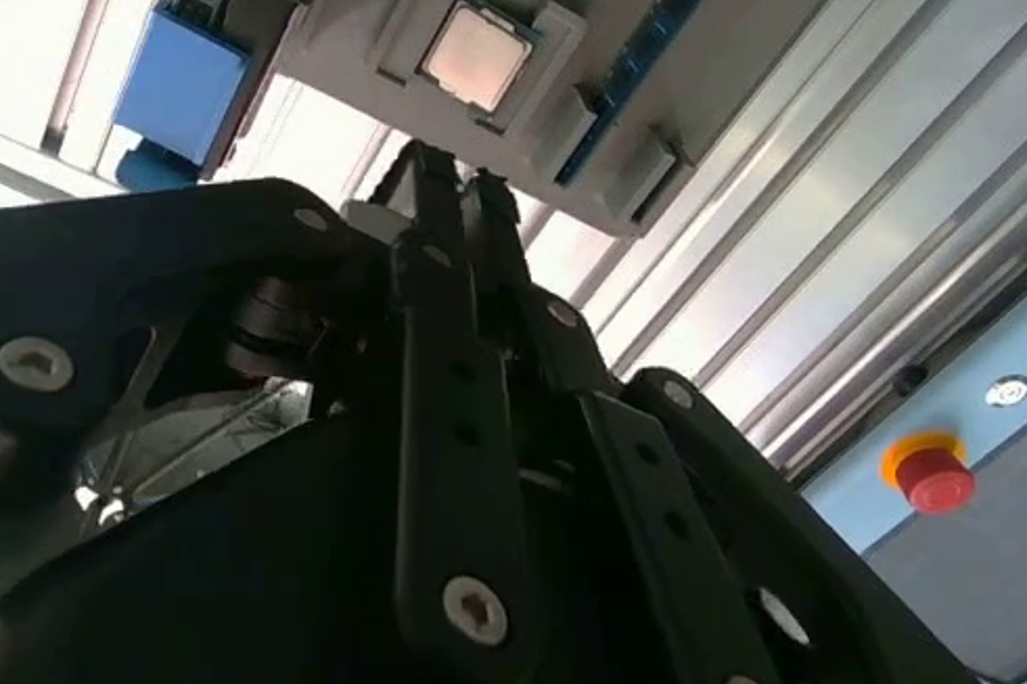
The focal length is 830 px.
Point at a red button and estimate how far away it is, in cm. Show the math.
Position in the image: (933, 480)
Edge pixels: (911, 502), (957, 460)
Apparent span = sqrt((957 - 911)**2 + (502 - 460)**2) = 62 px
True span ~ 2.7 cm
Distance from the camera = focal length * true span / apparent span = 830 * 2.7 / 62 = 36.1 cm
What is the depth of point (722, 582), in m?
0.081
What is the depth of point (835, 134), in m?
0.339
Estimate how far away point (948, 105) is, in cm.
33.1
